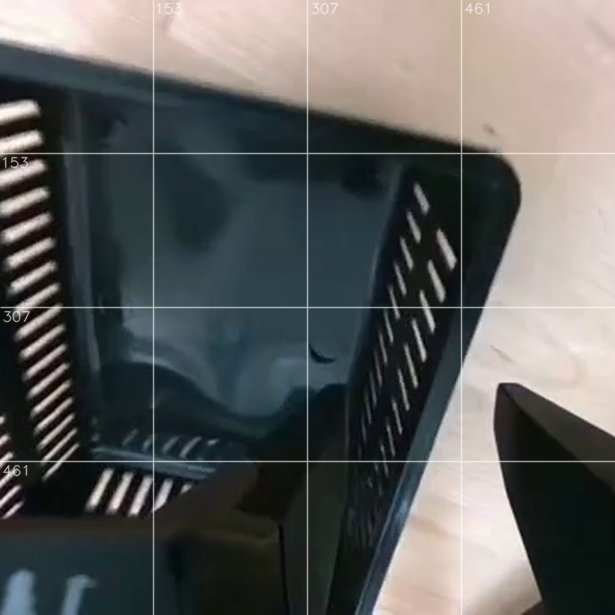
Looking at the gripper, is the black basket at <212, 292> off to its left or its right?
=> left
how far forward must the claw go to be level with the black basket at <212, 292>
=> 0.054 m
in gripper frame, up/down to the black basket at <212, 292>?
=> 0.005 m up
